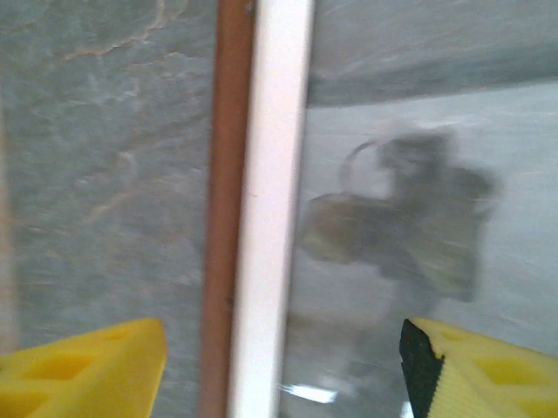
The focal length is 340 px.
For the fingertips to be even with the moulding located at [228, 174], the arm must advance 9.1 cm.
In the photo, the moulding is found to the left of the gripper.
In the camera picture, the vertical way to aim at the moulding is up.
